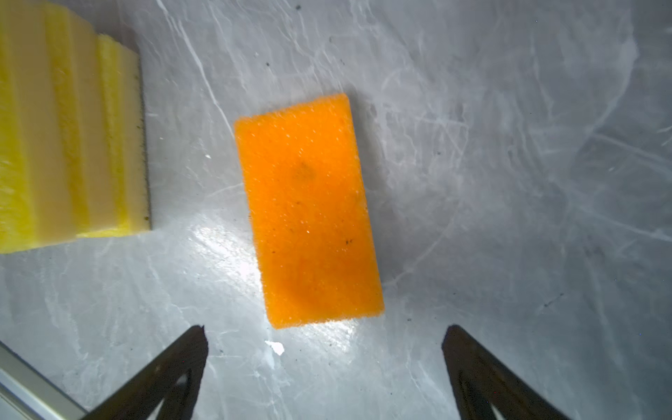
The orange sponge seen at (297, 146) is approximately 7 centimetres in width.
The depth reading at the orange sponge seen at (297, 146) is 13 centimetres.
